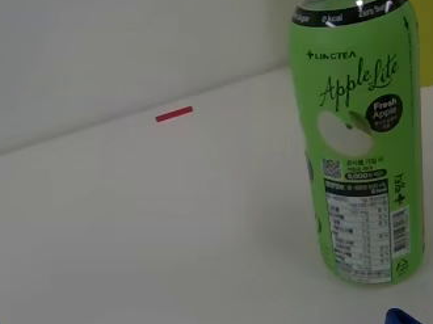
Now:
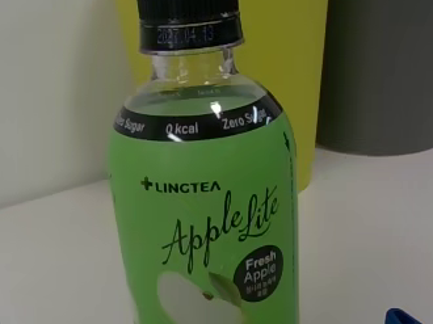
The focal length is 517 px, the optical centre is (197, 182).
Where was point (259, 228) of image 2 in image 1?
[383, 82]
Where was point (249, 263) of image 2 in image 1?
[376, 105]
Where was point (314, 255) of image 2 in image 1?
out of view
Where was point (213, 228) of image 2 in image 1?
[351, 82]
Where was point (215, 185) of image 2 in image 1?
[352, 54]
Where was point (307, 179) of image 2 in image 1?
out of view
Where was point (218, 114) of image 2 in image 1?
[360, 6]
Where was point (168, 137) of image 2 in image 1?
[325, 23]
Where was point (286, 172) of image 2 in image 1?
[405, 44]
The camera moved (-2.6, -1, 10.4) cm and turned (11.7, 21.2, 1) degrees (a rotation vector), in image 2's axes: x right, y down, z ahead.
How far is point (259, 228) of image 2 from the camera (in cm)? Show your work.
Match in image 1: (383, 82)
Lens distortion: small
With the camera's turn undone = (383, 82) rotated by (-11.7, -21.2, -1) degrees = (182, 191)
Parallax in x = 182 - 259 = -77 px
Pixels from centre = 182 - 197 = -15 px
Depth = (focal length * move right - pixels from centre * move ahead) / parallax = (517 * (-2.6) - (-15) * 10.4) / (-77) = (-1344.2 - (-156)) / (-77) = -1188.2 / (-77) = 15.4 cm
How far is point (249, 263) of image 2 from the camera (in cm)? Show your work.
Match in image 1: (376, 105)
Lens distortion: small
With the camera's turn undone = (376, 105) rotated by (-11.7, -21.2, -1) degrees = (176, 212)
Parallax in x = 176 - 249 = -73 px
Pixels from centre = 176 - 197 = -21 px
Depth = (focal length * move right - pixels from centre * move ahead) / parallax = (517 * (-2.6) - (-21) * 10.4) / (-73) = (-1344.2 - (-218.4)) / (-73) = -1125.8 / (-73) = 15.4 cm
